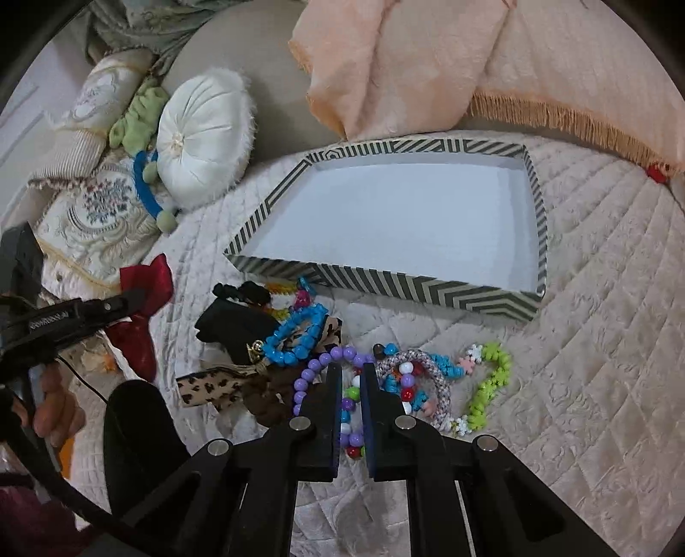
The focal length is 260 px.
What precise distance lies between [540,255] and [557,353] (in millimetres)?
73

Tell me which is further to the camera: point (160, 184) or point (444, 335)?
point (160, 184)

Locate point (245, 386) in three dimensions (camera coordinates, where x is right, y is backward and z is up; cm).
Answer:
(-7.7, -18.8, -6.3)

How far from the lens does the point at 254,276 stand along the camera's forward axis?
0.309m

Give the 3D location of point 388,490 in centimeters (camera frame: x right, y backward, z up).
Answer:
(2.7, -13.4, -11.6)

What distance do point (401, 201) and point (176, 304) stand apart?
1.149 ft

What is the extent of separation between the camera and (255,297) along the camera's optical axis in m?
0.260

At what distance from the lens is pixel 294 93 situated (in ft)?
1.446

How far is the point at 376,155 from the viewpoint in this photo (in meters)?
0.335

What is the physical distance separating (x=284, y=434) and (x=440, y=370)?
11.2 centimetres

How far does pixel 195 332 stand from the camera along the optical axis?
28.9cm

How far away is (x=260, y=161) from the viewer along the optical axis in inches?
24.01

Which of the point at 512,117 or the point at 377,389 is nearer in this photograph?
the point at 377,389

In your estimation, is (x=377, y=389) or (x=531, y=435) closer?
(x=377, y=389)

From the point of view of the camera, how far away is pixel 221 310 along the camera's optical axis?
0.248 m

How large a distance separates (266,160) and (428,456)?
715 millimetres

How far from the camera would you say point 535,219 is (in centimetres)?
18.4

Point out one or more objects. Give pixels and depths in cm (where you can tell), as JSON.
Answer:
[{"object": "purple bead bracelet", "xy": [313, 369]}, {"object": "round white cushion", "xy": [201, 137], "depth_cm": 44.1}, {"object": "peach fringed throw", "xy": [428, 64]}, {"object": "lime green bead bracelet", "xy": [492, 381]}, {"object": "bright blue bead bracelet", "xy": [296, 339]}, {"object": "leopard print hair tie", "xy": [206, 386]}]
